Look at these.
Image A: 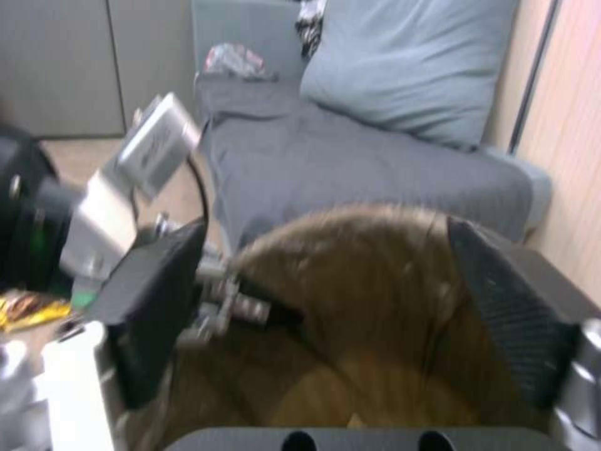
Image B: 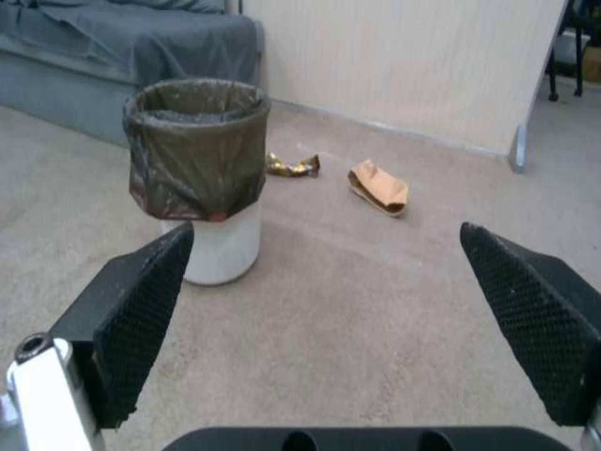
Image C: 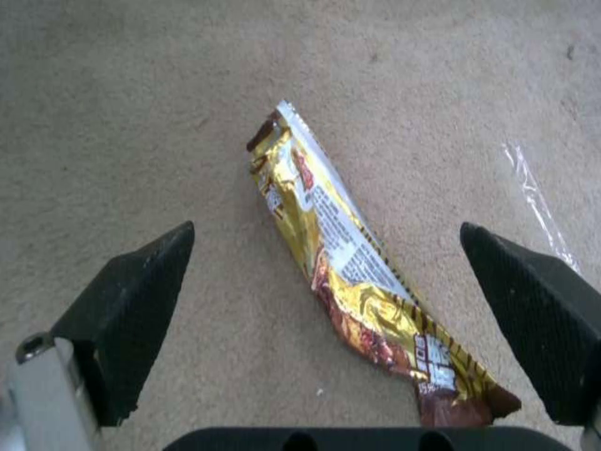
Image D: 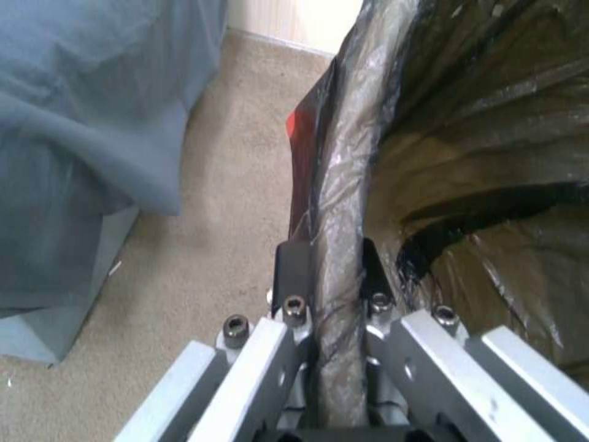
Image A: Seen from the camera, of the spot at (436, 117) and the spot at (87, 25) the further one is the spot at (87, 25).
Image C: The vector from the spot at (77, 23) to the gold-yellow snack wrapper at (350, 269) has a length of 25 centimeters.
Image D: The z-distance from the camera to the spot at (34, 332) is 32 centimeters.
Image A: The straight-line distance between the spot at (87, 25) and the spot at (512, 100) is 175 centimeters.
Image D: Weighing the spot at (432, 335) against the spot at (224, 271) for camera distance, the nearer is the spot at (432, 335).
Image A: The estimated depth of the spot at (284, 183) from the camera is 53 centimeters.
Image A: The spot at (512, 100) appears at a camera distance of 81 centimeters.
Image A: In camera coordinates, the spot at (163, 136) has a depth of 17 centimeters.
